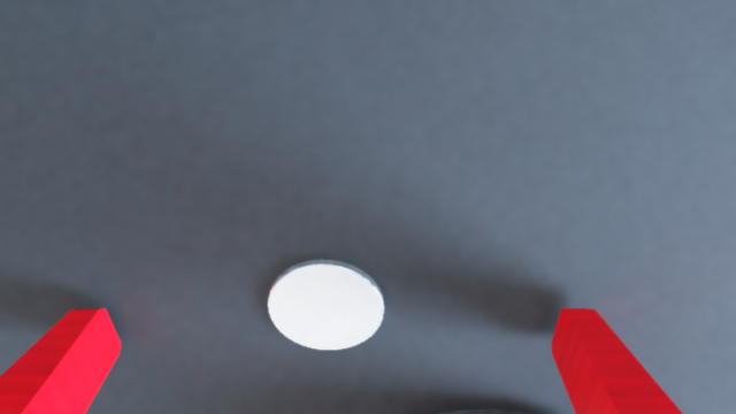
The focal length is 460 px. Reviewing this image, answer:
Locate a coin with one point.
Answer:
(326, 304)

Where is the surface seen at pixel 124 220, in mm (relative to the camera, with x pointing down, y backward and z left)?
(2, -85, 45)

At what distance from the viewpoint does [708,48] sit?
0.221 ft

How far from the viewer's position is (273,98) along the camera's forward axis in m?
0.07

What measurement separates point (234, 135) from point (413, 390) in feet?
0.24

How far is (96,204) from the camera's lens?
0.08 meters

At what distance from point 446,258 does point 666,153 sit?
4.1 cm

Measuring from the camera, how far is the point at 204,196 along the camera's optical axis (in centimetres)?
8.2

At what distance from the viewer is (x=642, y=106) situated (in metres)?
0.07

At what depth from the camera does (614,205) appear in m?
0.08

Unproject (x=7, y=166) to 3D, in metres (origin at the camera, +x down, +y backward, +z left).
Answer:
(-0.007, -0.079, 0.063)

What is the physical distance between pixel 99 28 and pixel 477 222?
6.9 centimetres

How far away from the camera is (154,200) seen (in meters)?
0.08

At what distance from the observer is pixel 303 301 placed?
92 mm
